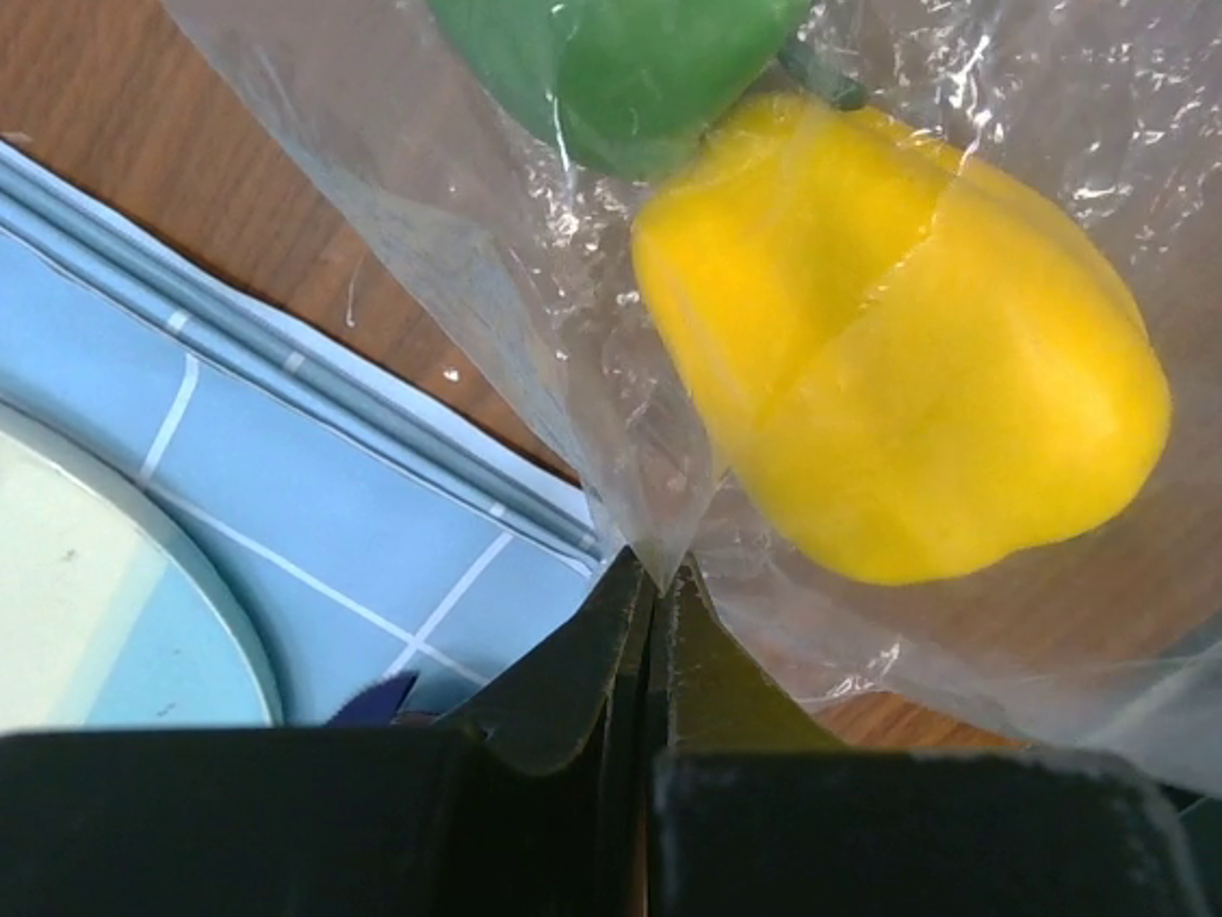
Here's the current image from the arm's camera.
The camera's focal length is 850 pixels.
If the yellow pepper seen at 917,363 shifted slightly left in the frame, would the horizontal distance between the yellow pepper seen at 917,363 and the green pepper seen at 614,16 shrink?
yes

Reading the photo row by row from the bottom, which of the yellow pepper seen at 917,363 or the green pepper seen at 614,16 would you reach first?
the yellow pepper

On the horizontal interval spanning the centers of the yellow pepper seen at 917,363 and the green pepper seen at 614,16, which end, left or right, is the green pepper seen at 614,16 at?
left

